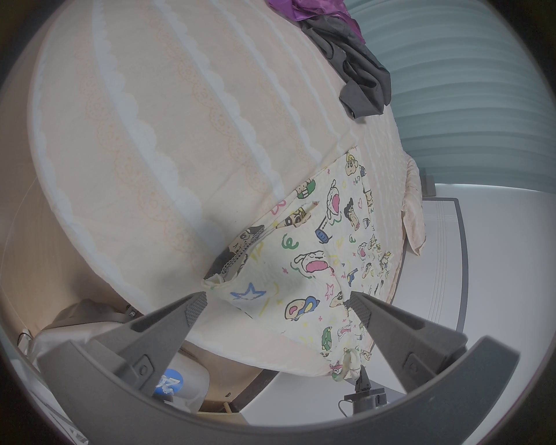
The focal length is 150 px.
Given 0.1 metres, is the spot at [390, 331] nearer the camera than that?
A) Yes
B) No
A
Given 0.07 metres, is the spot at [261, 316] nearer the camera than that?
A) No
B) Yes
A
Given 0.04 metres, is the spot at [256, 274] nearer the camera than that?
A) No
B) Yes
A
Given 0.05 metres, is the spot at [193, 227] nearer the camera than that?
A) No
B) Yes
A
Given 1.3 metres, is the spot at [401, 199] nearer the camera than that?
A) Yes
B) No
A
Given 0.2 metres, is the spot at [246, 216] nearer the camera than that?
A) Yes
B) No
A
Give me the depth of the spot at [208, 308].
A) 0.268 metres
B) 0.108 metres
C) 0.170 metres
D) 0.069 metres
B
